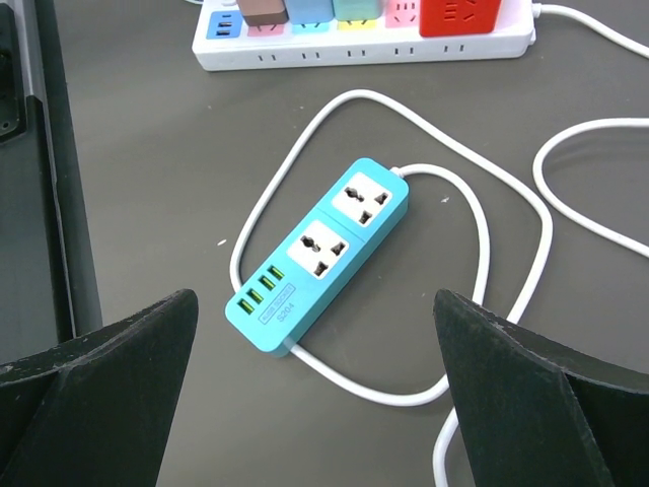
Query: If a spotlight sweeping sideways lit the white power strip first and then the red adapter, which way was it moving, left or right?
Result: right
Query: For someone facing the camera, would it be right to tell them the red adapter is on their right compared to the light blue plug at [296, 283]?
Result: no
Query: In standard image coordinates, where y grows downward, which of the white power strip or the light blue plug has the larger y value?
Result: the light blue plug
